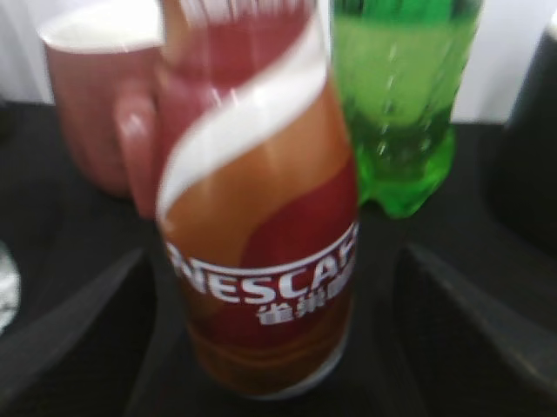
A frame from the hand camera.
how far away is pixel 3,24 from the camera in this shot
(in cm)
From the look of it, pixel 3,24 is 35.0 cm from the camera.
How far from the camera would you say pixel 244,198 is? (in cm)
The depth of pixel 244,198 is 8.6 cm.
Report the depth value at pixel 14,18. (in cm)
In camera coordinates, pixel 14,18 has a depth of 34.7 cm.
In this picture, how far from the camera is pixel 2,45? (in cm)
Seen from the camera, pixel 2,45 lies at a depth of 35.7 cm.
